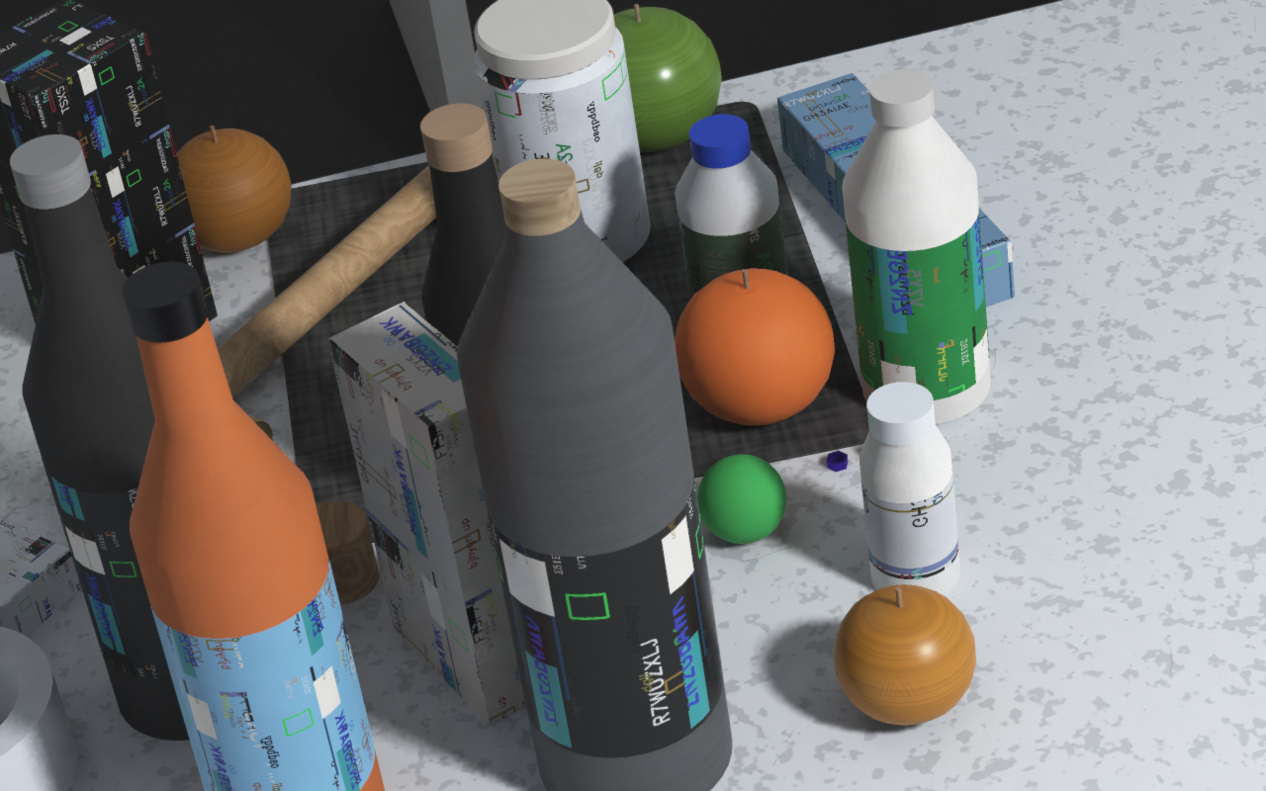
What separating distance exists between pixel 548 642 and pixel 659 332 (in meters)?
0.152

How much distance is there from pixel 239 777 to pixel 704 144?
1.421 ft

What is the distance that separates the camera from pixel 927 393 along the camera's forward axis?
142.2cm

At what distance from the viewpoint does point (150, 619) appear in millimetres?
1407

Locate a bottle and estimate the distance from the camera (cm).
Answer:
[237, 571], 125.6 cm

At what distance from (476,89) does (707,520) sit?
4.960 ft

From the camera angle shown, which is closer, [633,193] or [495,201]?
[495,201]

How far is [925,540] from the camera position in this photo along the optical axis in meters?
1.442

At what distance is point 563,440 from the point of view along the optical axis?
1.245 meters

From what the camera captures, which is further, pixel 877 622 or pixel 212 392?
pixel 877 622

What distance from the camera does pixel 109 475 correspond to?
4.450ft

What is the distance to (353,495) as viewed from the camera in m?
1.578

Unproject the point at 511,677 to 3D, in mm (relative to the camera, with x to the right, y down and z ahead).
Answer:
(-55, 128, 1428)

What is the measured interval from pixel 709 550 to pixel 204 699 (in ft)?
0.999

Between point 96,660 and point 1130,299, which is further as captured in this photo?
point 1130,299

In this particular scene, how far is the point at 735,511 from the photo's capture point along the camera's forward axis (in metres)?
1.487

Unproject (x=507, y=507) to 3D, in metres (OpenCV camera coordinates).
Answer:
(-0.051, 0.046, 1.282)

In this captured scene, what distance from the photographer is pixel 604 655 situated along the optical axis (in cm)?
131.5
